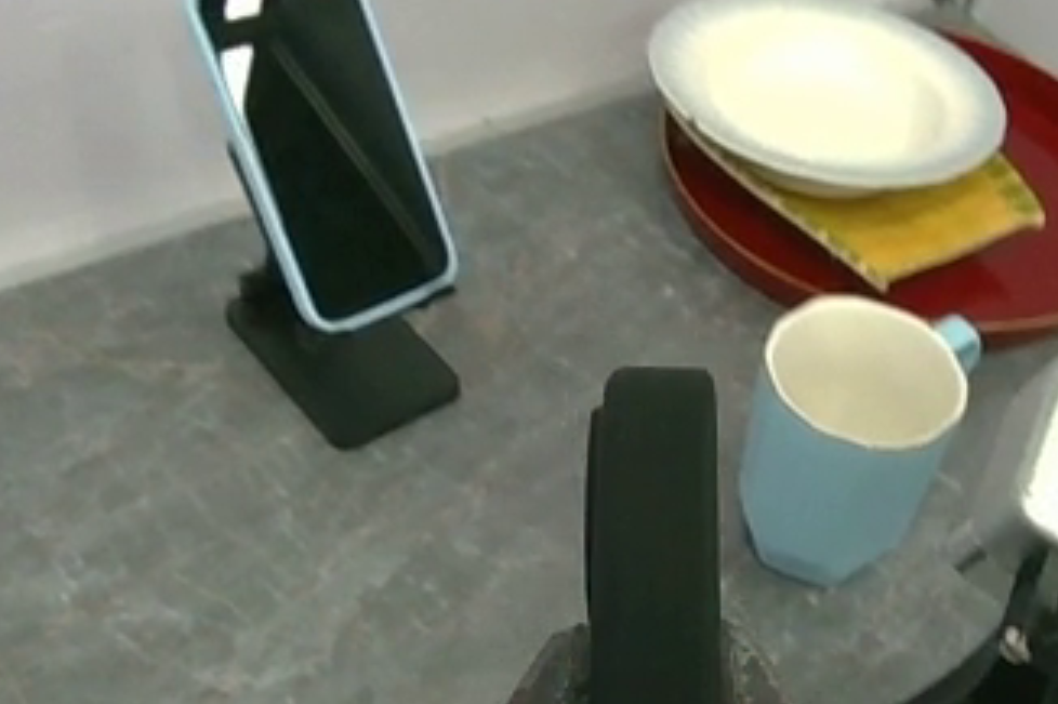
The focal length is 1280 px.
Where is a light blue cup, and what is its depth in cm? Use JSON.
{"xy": [861, 384], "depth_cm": 52.7}
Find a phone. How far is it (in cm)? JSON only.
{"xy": [326, 154], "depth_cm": 53.2}
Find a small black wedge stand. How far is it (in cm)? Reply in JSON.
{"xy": [371, 381], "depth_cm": 61.0}
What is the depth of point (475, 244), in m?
0.695
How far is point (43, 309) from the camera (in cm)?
62.5
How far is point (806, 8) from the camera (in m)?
0.785
